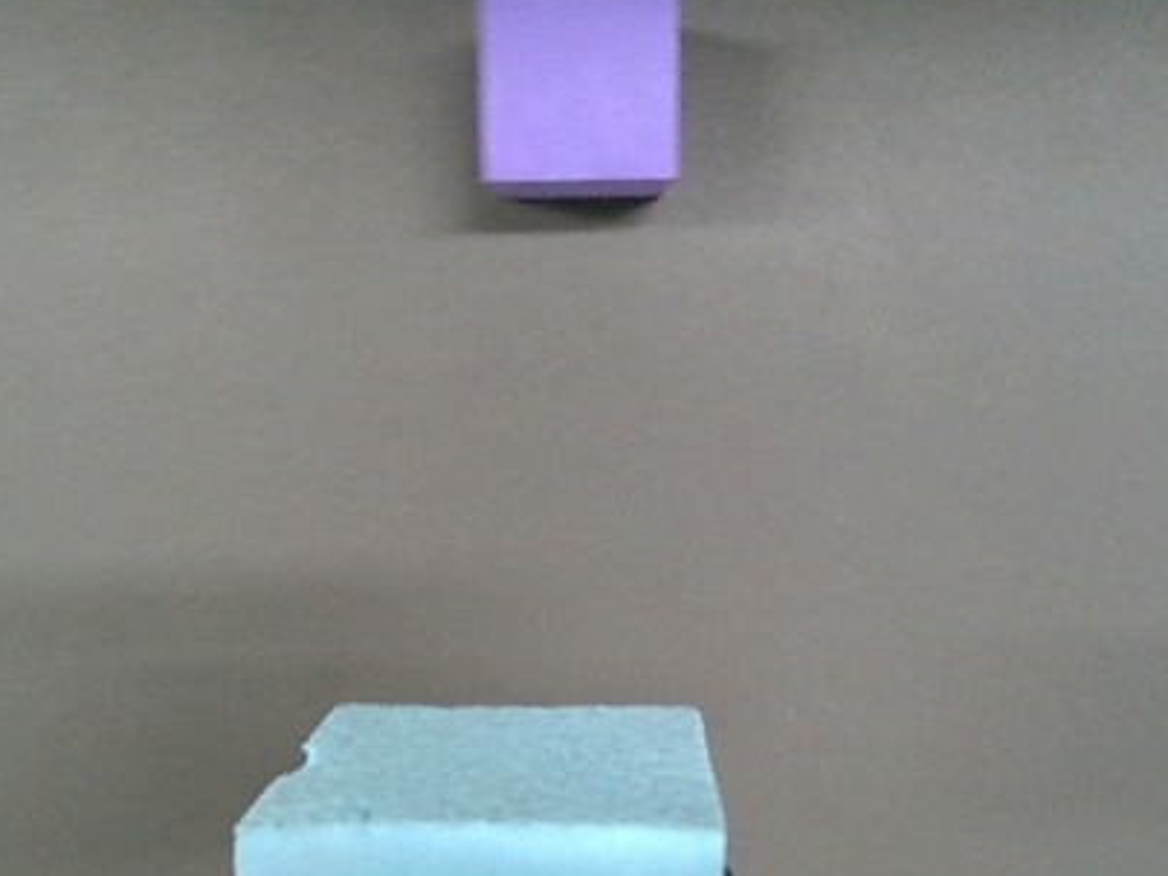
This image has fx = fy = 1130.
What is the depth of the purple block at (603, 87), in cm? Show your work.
Physical size ≈ 6.3 cm
Endpoints: (479, 87), (679, 87)
Apparent size = 679 - 479 = 200 px
Distance from the camera = focal length * physical size / apparent size = 1130 * 6.3 / 200 = 35.6 cm
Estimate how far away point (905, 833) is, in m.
0.460
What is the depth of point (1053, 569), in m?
0.436
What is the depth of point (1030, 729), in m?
0.450
